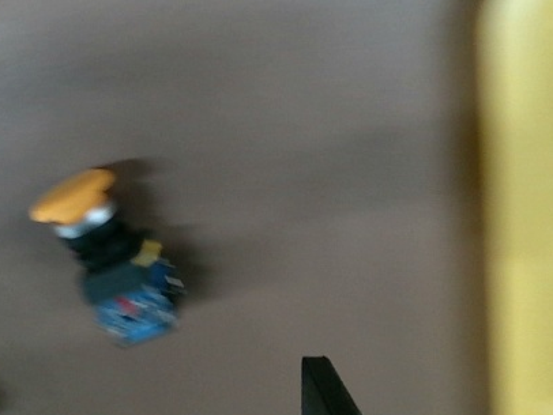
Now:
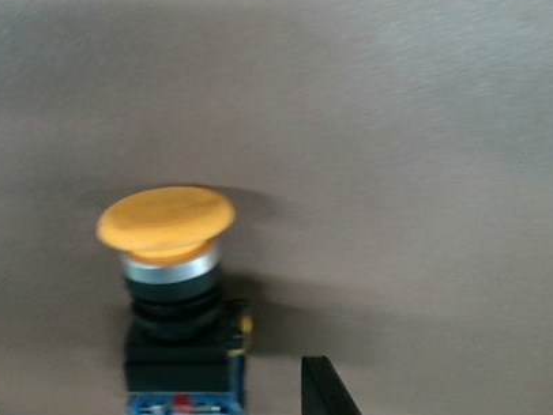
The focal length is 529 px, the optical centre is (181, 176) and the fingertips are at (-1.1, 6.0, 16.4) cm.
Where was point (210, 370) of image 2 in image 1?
[133, 278]
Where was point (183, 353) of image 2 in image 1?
[113, 273]
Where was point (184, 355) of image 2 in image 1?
[115, 274]
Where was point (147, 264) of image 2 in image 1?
[69, 225]
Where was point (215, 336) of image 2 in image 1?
[129, 256]
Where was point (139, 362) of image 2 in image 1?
[91, 288]
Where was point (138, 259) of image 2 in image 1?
[61, 224]
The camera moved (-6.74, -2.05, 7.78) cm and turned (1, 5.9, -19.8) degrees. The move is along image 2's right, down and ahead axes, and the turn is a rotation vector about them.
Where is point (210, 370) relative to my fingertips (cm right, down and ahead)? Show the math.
Match in image 1: (133, 278)
Lens distortion: small
Corrected for the turn = (133, 278) rotated by (-1, -5.9, 19.8) degrees = (44, 257)
Disparity in x = 44 - 210 = -166 px
Pixels from centre = 44 - 181 = -137 px
Depth = (focal length * move right - pixels from centre * move ahead) / disparity = (529 * (-6.74) - (-137) * 7.78) / (-166) = (-3565.46 - (-1065.86)) / (-166) = -2499.6 / (-166) = 15.1 cm
Right of the camera = (x - centre x) * depth / focal length = (210 - 181) * 15.1 / 529 = 0.8 cm
Down from the camera = (y - centre y) * depth / focal length = (370 - 176) * 15.1 / 529 = 5.5 cm
Offset = (right, down, depth) - fingertips = (0.8, 5.5, 15.1) - (-1.1, 6.0, 16.4) = (1.9, -0.5, -1.3) cm
Between the fingers? yes
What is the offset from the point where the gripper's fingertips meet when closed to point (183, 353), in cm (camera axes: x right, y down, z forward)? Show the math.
Match in image 1: (113, 273)
Lens distortion: small
Corrected for the turn = (113, 273) rotated by (-1, -5.9, 19.8) degrees = (26, 246)
Disparity in x = 26 - 183 = -157 px
Pixels from centre = 26 - 181 = -155 px
Depth = (focal length * move right - pixels from centre * move ahead) / disparity = (529 * (-6.74) - (-155) * 7.78) / (-157) = (-3565.46 - (-1205.9)) / (-157) = -2359.56 / (-157) = 15.0 cm
Right of the camera = (x - centre x) * depth / focal length = (183 - 181) * 15.0 / 529 = 0.1 cm
Down from the camera = (y - centre y) * depth / focal length = (353 - 176) * 15.0 / 529 = 5.0 cm
Offset = (right, down, depth) - fingertips = (0.1, 5.0, 15.0) - (-1.1, 6.0, 16.4) = (1.2, -1.0, -1.4) cm
Between the fingers? maybe
